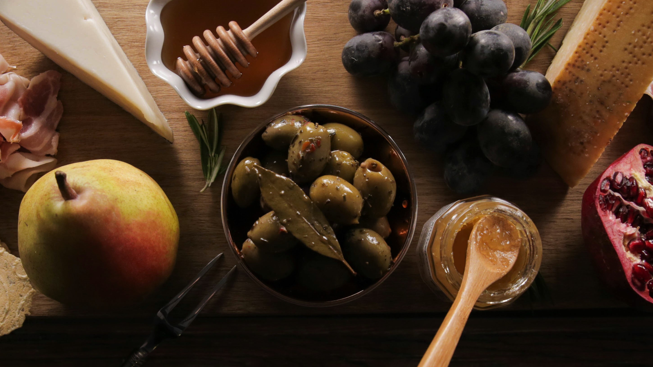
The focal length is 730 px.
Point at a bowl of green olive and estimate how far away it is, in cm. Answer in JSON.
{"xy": [320, 206], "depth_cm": 33.4}
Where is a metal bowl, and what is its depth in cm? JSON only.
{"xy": [395, 216], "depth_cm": 37.0}
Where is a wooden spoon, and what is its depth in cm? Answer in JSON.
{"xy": [477, 277], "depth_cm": 35.3}
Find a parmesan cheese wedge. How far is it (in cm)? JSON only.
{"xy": [611, 57], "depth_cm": 37.8}
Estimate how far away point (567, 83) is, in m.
0.39
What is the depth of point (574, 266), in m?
0.41
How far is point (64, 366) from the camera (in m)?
0.44
